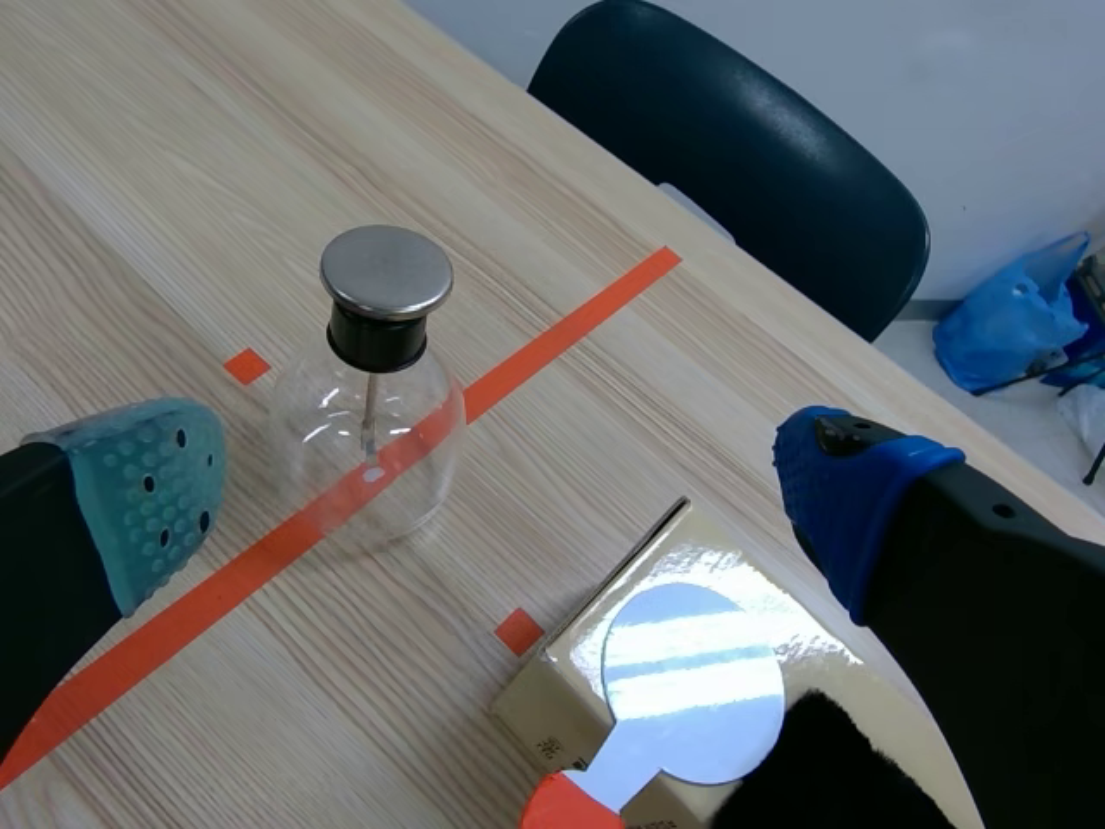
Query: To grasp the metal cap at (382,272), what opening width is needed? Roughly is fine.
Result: 5 centimeters
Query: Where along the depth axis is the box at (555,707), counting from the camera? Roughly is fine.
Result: 26 centimeters
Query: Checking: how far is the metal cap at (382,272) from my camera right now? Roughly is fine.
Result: 26 centimeters
